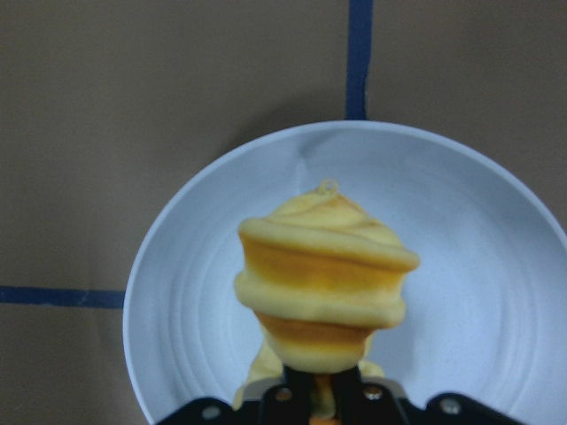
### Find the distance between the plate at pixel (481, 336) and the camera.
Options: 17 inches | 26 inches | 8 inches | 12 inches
8 inches

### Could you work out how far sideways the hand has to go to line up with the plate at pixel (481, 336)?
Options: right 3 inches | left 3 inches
right 3 inches

